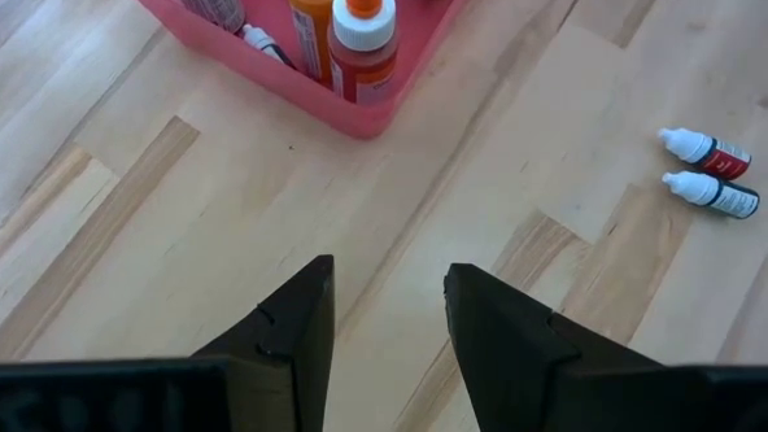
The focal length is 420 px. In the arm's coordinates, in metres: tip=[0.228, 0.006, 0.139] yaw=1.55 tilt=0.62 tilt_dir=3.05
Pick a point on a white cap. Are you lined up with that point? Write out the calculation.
White cap: pixel (362, 34)
Spot straight below the gripper: (362, 299)
Error right in the image ≈ -0.006 m
Error up in the image ≈ 0.104 m
Image right, in the arm's axes = (cos(yaw), sin(yaw)) = (cos(1.55), sin(1.55)) = (0.021, 1.000)
Image up, in the arm's axes = (-sin(yaw), cos(yaw)) = (-1.000, 0.021)
Move = error right · image right + error up · image up = -0.006 · (0.021, 1.000) + 0.104 · (-1.000, 0.021) = (-0.104, -0.004) m
Goal = tip + move = (0.228, 0.006) + (-0.104, -0.004) = (0.124, 0.002) m
Distance to move = √((-0.104)² + (-0.004)²) = 0.104 m
Lined up (within 0.02 m)? 0.104 ≥ 0.02, so no
